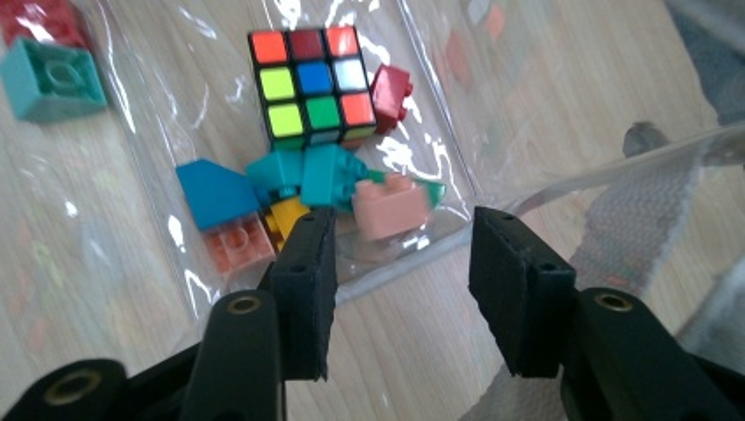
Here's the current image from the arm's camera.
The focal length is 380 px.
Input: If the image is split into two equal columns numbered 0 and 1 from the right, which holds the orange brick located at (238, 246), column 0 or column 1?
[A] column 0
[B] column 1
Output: [B]
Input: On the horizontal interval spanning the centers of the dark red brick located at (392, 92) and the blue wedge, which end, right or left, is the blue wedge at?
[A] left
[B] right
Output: [A]
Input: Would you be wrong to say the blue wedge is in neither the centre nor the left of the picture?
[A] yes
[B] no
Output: [A]
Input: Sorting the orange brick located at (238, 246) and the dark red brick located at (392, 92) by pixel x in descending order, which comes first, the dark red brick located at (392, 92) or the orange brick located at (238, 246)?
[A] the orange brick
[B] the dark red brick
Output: [B]
